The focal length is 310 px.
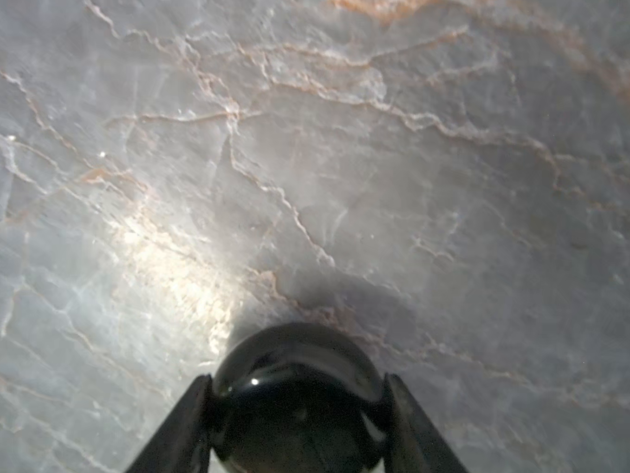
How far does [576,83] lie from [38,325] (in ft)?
0.645

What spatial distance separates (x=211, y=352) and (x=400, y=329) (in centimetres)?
6.6

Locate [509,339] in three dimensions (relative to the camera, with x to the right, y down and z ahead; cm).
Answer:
(6.3, 3.1, 11.0)

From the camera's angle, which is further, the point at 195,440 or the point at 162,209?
the point at 162,209

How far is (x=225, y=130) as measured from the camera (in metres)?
0.101

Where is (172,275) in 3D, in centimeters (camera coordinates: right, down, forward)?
(-5.0, 1.2, 10.6)

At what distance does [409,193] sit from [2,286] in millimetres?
147

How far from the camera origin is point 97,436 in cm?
11.2

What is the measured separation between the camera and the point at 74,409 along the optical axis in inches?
4.38

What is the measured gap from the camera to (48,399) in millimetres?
111

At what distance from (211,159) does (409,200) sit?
67 millimetres

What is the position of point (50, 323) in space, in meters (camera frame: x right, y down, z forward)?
(-0.096, 0.029, 0.108)

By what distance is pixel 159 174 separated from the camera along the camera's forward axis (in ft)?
0.336

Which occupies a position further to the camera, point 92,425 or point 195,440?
point 92,425

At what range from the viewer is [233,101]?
0.328 feet

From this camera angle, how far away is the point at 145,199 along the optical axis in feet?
0.339

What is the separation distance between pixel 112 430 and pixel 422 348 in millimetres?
114

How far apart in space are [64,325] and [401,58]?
0.145m

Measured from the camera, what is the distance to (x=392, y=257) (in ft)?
0.350

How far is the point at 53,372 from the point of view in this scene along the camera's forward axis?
110mm
